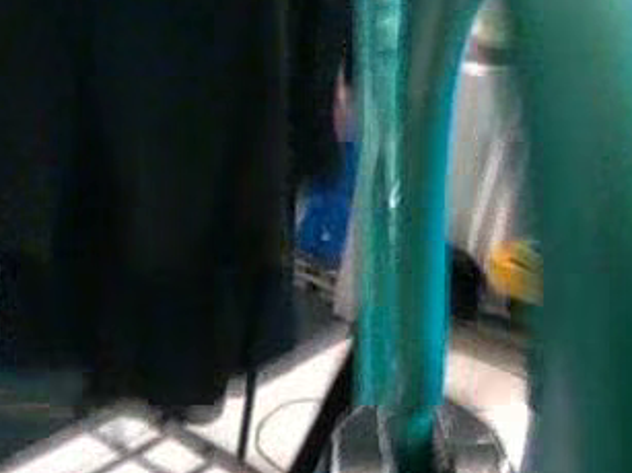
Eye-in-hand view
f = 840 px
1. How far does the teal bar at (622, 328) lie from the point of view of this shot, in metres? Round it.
0.06 m
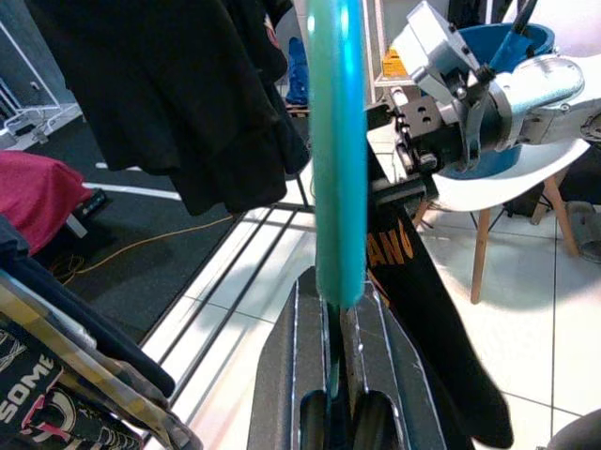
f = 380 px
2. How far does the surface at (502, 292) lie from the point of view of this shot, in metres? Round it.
1.05 m
